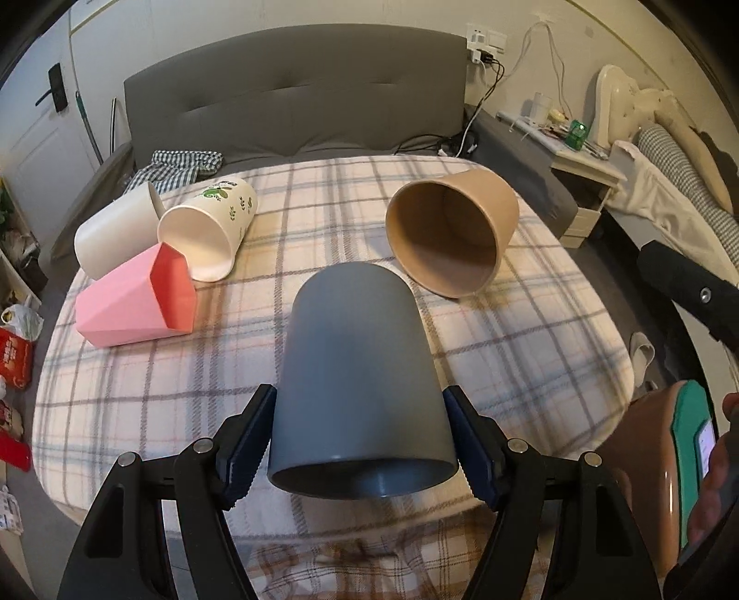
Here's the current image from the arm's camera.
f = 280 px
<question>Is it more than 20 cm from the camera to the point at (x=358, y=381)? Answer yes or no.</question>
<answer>No.</answer>
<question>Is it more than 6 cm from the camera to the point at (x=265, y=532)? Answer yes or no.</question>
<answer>Yes.</answer>
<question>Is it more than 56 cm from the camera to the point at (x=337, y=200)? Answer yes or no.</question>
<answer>No.</answer>
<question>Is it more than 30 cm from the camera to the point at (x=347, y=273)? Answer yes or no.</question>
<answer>No.</answer>
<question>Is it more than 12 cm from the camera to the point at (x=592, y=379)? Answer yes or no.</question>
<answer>Yes.</answer>
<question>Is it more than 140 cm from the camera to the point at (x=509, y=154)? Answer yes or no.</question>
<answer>No.</answer>
